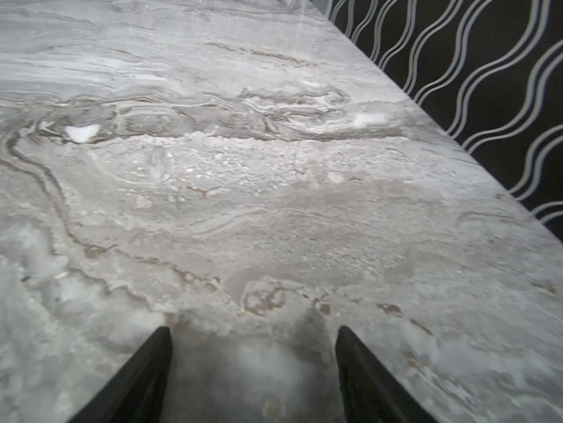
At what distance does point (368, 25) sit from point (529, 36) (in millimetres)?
200

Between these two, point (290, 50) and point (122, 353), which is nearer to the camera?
point (122, 353)

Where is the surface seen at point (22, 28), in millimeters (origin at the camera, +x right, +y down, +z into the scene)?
(-255, -168, 202)

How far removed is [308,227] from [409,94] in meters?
0.277

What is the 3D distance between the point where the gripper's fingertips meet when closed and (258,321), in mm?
11

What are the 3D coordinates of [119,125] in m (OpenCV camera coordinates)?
(-0.116, -0.057, 0.156)

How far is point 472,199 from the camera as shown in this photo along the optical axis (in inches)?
7.25

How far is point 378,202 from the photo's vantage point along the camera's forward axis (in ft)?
0.538

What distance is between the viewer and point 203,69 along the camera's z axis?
0.217 m

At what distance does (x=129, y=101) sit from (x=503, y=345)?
0.878ft

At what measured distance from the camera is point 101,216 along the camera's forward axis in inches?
4.60

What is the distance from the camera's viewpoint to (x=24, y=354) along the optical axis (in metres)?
0.080

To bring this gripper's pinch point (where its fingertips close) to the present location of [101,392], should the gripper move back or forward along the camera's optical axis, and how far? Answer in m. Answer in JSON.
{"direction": "back", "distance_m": 0.039}

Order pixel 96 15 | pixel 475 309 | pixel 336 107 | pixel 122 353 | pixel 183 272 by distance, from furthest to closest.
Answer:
pixel 96 15 > pixel 336 107 > pixel 475 309 > pixel 183 272 > pixel 122 353

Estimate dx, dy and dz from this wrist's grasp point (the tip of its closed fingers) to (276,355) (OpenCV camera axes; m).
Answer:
(0.008, 0.007, 0.005)

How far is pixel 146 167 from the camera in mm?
140

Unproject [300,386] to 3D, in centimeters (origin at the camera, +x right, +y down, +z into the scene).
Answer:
(0.7, 6.5, 9.7)

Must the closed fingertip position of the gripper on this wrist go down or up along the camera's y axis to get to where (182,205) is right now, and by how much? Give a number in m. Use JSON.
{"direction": "up", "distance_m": 0.053}

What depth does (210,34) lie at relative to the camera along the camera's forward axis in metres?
0.262

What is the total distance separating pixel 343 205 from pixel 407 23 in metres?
0.287

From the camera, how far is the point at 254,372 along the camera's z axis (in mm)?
96

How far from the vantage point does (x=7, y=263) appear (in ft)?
0.311

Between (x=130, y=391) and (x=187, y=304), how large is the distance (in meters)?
0.045

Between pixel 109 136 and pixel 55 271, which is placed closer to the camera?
pixel 55 271

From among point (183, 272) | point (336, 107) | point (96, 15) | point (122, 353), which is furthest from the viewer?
point (96, 15)

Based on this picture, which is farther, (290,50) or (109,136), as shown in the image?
(290,50)

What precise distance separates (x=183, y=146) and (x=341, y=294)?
0.131 m
